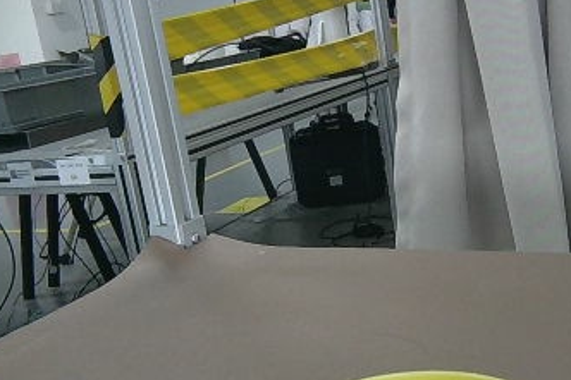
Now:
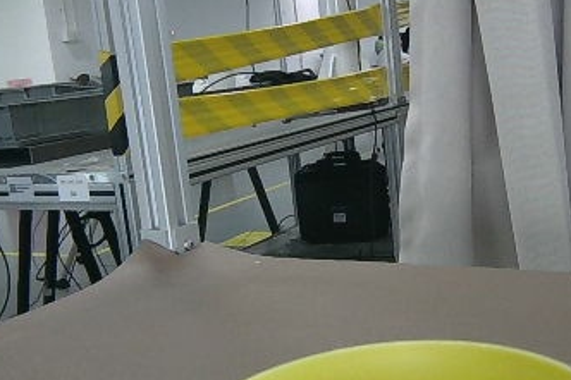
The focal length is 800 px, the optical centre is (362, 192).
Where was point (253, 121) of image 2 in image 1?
[246, 94]
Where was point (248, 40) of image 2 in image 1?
[236, 13]
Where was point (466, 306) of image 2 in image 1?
[461, 292]
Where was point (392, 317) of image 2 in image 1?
[393, 305]
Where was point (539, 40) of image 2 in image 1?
[523, 11]
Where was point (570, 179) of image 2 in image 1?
[558, 145]
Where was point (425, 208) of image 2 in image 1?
[420, 179]
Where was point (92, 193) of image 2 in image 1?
[92, 176]
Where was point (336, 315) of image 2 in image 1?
[340, 306]
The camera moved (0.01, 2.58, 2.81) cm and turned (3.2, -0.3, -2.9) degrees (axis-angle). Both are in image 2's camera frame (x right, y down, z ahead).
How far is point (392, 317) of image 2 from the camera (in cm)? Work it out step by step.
Match in image 1: (393, 305)
Lens distortion: small
Without the rotation = (393, 305) rotated by (-3.2, 0.3, 2.9) degrees = (391, 353)
Parallax in y = 353 - 317 = 36 px
Pixels from centre = 353 - 192 = 161 px
Depth = (focal length * move down - pixels from centre * move ahead) / parallax = (800 * 2.58 - 161 * 2.81) / 36 = (2064 - 452.41) / 36 = 1611.59 / 36 = 44.8 cm
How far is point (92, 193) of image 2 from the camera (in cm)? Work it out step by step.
Match in image 1: (92, 176)
Lens distortion: small
Without the rotation = (92, 176) rotated by (-3.2, 0.3, 2.9) degrees = (97, 207)
Parallax in y = 207 - 193 = 14 px
Pixels from centre = 207 - 192 = 15 px
Depth = (focal length * move down - pixels from centre * move ahead) / parallax = (800 * 2.58 - 15 * 2.81) / 14 = (2064 - 42.15) / 14 = 2021.85 / 14 = 144.4 cm
